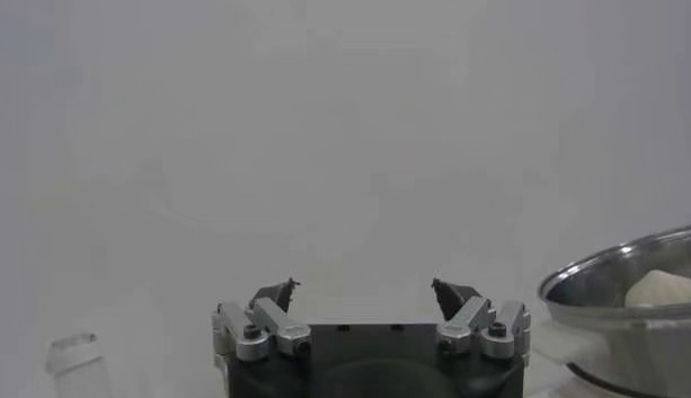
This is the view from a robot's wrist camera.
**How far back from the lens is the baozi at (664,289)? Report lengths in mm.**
390 millimeters.

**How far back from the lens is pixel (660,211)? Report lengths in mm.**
650 millimeters.

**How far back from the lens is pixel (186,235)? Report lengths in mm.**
645 millimeters.

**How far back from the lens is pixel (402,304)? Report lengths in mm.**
654 millimeters.

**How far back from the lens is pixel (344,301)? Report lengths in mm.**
654 millimeters.

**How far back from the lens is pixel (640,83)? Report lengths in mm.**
677 millimeters.

